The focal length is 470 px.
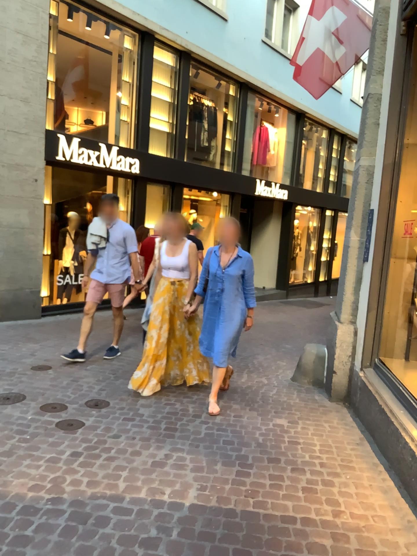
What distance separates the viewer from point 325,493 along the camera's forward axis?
2549 millimetres

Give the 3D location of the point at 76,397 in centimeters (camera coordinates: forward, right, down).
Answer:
(385, -109, 104)

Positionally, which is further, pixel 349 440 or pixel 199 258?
pixel 199 258

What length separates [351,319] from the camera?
164 inches

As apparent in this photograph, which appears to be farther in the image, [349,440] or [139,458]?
[349,440]

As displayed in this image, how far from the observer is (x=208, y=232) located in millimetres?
4176

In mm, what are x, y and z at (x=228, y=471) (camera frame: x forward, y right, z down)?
(2730, 119, 1168)

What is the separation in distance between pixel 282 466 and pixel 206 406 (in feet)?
3.46

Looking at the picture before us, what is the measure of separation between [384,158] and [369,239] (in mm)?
675

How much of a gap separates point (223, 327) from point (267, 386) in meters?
0.91

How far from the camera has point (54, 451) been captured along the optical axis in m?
2.85

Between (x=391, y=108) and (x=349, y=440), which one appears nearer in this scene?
(x=349, y=440)

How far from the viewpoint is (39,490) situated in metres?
2.40

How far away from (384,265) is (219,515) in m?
2.45

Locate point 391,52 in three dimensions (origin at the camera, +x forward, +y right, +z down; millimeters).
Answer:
(3654, 1436, -1722)

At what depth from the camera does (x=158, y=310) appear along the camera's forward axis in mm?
4176

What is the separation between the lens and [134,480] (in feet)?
8.43

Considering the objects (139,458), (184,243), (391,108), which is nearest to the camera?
(139,458)

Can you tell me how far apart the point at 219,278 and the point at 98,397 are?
1420 mm

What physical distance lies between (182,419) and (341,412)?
1361mm

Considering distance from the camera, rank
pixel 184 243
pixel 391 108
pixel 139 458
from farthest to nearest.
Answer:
pixel 184 243 > pixel 391 108 > pixel 139 458

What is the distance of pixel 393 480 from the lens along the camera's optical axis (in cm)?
281

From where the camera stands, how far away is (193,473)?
8.79 feet
